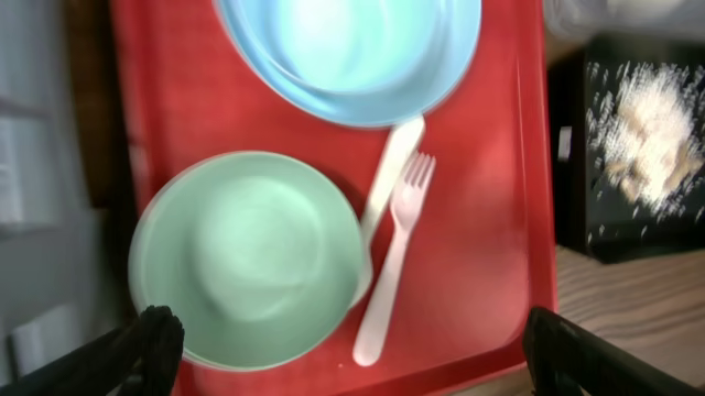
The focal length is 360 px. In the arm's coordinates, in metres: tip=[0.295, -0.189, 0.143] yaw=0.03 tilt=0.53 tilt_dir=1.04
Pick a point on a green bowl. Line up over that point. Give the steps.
Green bowl: pixel (248, 256)
Spot straight below the gripper: (284, 246)
Error right in the image ≈ -0.023 m
Error up in the image ≈ -0.006 m
Image right, in the arm's axes = (cos(yaw), sin(yaw)) = (cos(0.03), sin(0.03)) = (1.000, 0.030)
Image up, in the arm's axes = (-sin(yaw), cos(yaw)) = (-0.030, 1.000)
Move = error right × image right + error up × image up = -0.023 × (1.000, 0.030) + (-0.006) × (-0.030, 1.000) = (-0.023, -0.007) m
Goal = tip + move = (0.295, -0.189) + (-0.023, -0.007) = (0.272, -0.196) m
Length of the move = √((-0.023)² + (-0.007)²) = 0.024 m
Lined up already (within 0.02 m)? 0.024 ≥ 0.02, so no
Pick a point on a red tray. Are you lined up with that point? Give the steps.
Red tray: pixel (206, 111)
Spot straight below the gripper: (284, 246)
Error right in the image ≈ -0.049 m
Error up in the image ≈ 0.087 m
Image right, in the arm's axes = (cos(yaw), sin(yaw)) = (cos(0.03), sin(0.03)) = (1.000, 0.030)
Image up, in the arm's axes = (-sin(yaw), cos(yaw)) = (-0.030, 1.000)
Move = error right × image right + error up × image up = -0.049 × (1.000, 0.030) + 0.087 × (-0.030, 1.000) = (-0.052, 0.086) m
Goal = tip + move = (0.295, -0.189) + (-0.052, 0.086) = (0.243, -0.103) m
Length of the move = √((-0.052)² + 0.086²) = 0.100 m
Lined up (within 0.02 m)? 0.100 ≥ 0.02, so no
